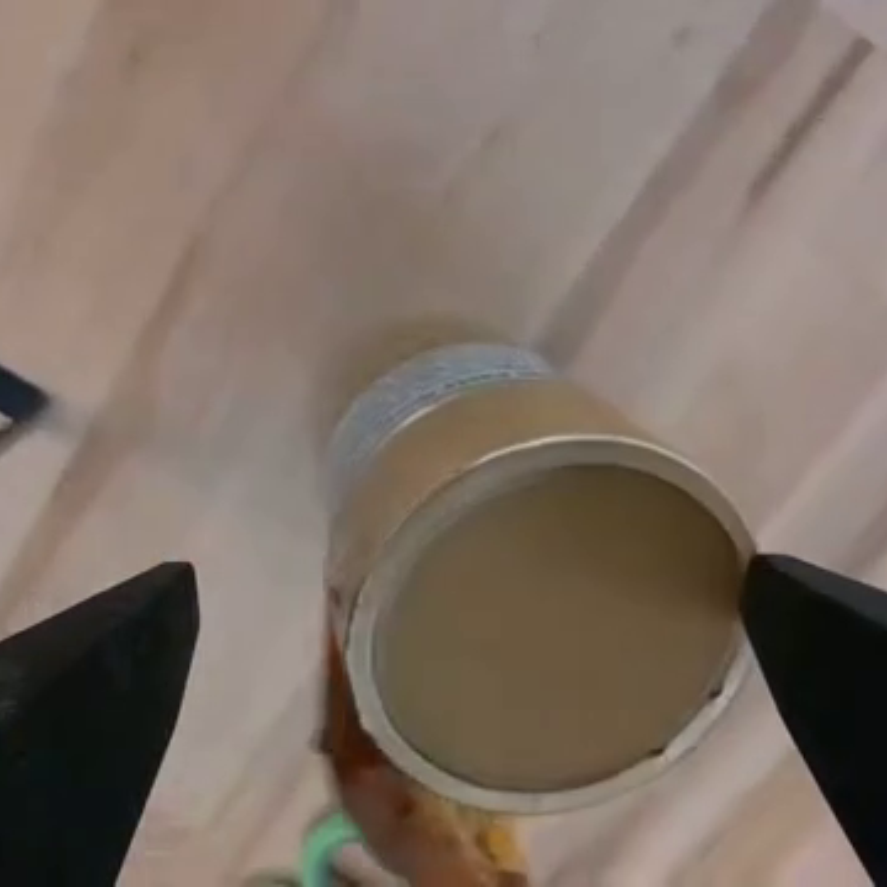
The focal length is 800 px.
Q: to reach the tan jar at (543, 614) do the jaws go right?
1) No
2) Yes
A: 2
